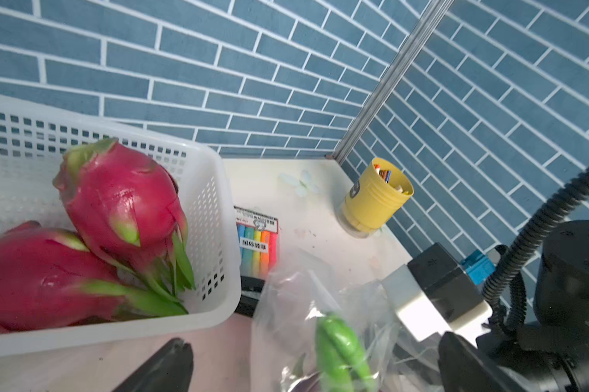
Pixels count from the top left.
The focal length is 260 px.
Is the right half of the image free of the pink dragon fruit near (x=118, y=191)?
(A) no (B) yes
B
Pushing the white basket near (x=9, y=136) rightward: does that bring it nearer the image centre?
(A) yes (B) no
A
